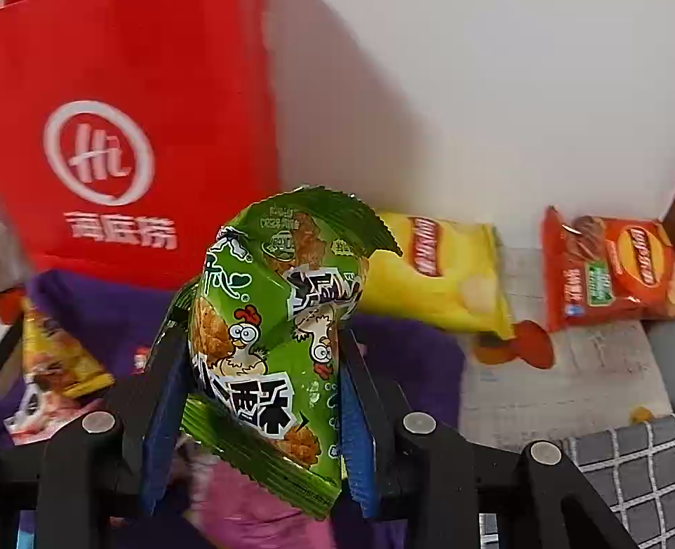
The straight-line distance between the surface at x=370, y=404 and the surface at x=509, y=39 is 32.3 cm.
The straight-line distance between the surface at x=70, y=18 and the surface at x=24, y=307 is 20.7 cm.
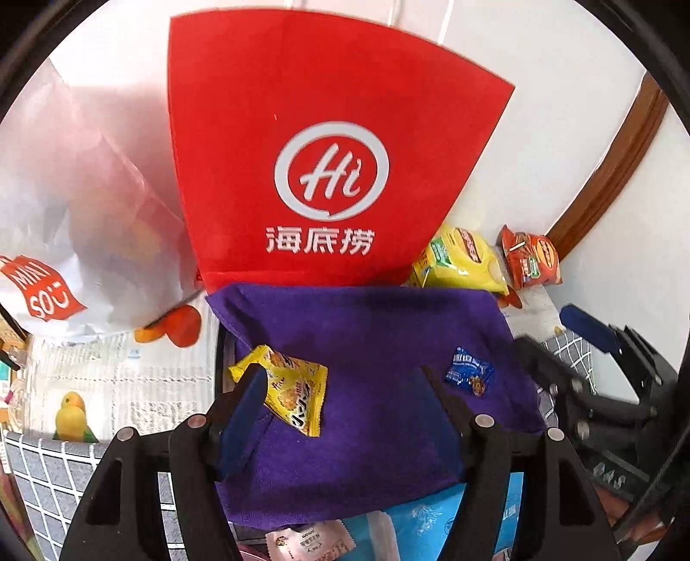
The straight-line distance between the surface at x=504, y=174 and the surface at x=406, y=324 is 29.2 cm.
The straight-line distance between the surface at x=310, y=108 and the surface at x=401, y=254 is 16.7 cm.
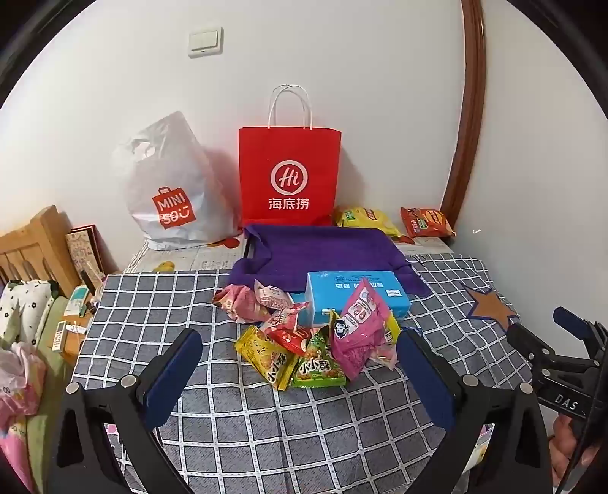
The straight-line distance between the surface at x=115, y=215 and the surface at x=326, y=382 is 78.5 cm.
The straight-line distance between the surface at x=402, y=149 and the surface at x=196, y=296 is 67.3 cm.
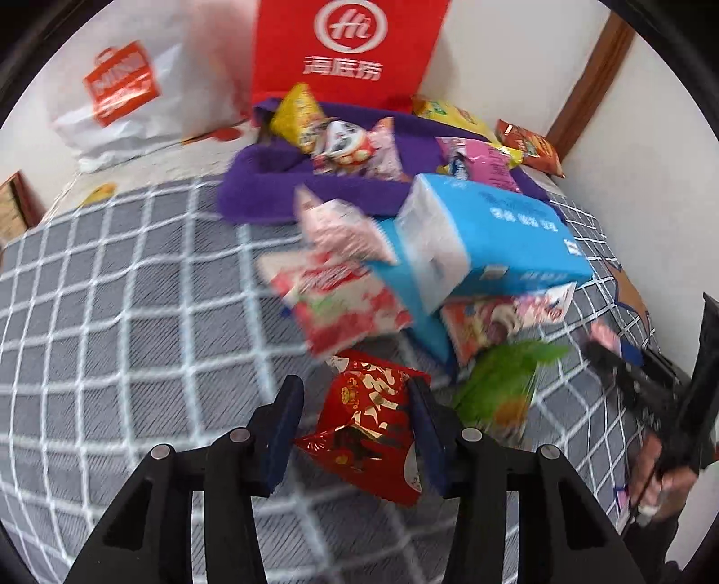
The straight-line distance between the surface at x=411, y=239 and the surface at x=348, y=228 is 5.2 cm.
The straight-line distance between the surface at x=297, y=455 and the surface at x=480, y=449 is 8.6 cm.
